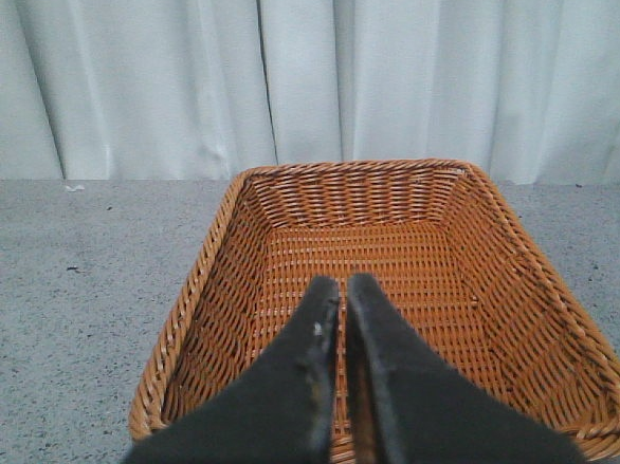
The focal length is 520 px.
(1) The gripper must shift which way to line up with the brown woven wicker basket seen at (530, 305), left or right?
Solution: right
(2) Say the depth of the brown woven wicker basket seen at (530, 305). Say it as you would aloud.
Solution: thirty-four centimetres
